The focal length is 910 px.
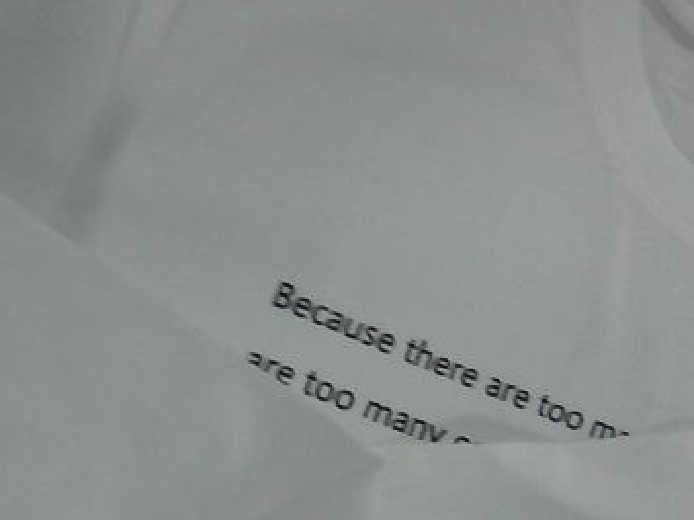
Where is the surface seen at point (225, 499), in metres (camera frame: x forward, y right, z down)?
(0.232, -0.031, 0.062)

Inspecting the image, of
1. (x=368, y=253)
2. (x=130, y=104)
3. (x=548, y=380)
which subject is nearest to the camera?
(x=130, y=104)

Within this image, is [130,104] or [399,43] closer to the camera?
[130,104]

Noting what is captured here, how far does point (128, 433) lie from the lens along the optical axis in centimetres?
23.7

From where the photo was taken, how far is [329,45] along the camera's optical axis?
299 millimetres

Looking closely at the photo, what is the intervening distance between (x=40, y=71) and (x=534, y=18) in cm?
16.7

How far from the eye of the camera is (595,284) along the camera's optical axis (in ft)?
1.079

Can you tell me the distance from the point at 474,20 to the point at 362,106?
5.0 centimetres

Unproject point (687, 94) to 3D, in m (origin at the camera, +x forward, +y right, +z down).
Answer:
(0.344, 0.123, -0.059)

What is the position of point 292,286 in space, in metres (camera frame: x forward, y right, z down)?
(0.292, -0.018, 0.009)

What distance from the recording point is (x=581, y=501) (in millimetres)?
323

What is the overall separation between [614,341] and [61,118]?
20.3cm

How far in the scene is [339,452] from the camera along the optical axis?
0.235 m

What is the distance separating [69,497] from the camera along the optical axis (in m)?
0.231

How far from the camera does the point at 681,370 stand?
1.115 feet

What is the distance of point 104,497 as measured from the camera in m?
0.232

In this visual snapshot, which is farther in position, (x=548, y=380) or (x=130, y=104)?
(x=548, y=380)

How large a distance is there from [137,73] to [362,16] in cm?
7.7

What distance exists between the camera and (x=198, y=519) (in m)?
0.231

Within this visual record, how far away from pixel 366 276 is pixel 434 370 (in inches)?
1.57

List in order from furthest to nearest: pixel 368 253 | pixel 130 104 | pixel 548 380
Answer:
pixel 548 380
pixel 368 253
pixel 130 104

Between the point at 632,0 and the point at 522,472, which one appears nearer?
the point at 522,472

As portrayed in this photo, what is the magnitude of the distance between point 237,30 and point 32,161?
76 mm
